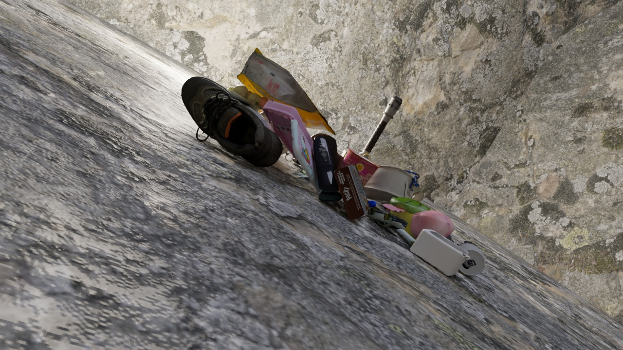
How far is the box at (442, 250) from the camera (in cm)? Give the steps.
Opposite edges: (417, 237), (461, 266)
True size ≈ 10.8 cm
Size in the image = √((461 − 417)² + (266 − 237)²) = 53 px
Focal length ≈ 450 px
Depth = focal length × true size / size in the image = 450 × 10.8 / 53 = 91.7 cm
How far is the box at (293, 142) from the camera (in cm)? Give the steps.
Opposite edges: (270, 100), (319, 190)
True size ≈ 21.1 cm
Size in the image = √((319 − 270)² + (190 − 100)²) = 102 px
Depth = focal length × true size / size in the image = 450 × 21.1 / 102 = 93.1 cm
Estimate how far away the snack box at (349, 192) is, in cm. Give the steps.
Opposite edges: (343, 166), (360, 217)
True size ≈ 11.3 cm
Size in the image = √((360 − 343)² + (217 − 166)²) = 54 px
Depth = focal length × true size / size in the image = 450 × 11.3 / 54 = 94.2 cm
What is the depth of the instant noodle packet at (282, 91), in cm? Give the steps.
Opposite edges: (243, 66), (335, 133)
True size ≈ 25.6 cm
Size in the image = √((335 − 243)² + (133 − 66)²) = 114 px
Depth = focal length × true size / size in the image = 450 × 25.6 / 114 = 101.1 cm
